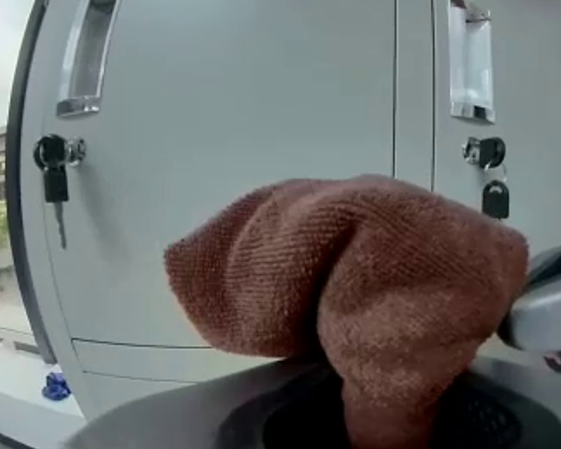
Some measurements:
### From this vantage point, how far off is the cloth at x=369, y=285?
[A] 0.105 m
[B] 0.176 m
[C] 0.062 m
C

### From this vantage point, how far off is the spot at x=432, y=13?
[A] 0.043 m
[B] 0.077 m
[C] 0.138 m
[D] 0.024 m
C

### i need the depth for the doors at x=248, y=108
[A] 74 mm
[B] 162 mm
B

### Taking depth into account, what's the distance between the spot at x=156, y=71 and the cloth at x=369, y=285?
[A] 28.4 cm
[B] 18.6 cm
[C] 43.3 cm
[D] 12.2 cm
B

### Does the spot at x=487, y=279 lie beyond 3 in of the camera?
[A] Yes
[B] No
B

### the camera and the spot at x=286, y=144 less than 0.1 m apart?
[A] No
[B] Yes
A

